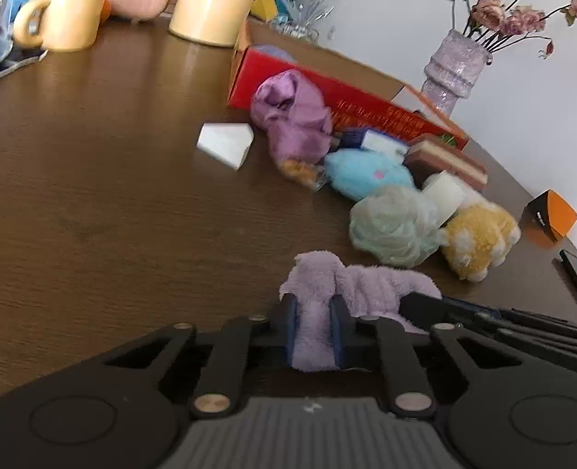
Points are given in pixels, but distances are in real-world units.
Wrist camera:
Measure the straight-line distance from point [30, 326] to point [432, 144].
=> 38.3 cm
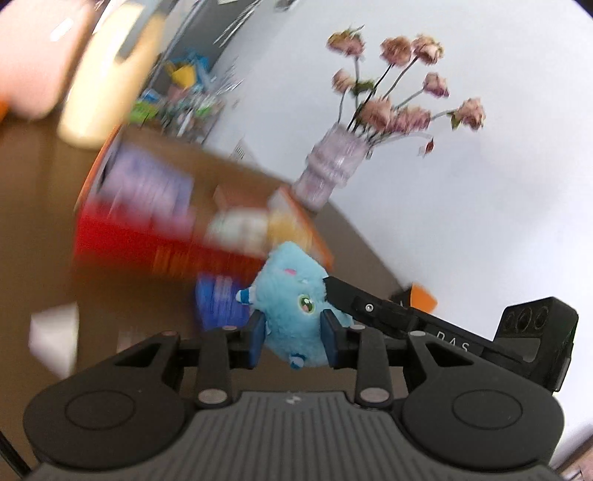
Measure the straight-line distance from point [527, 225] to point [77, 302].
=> 85.5 cm
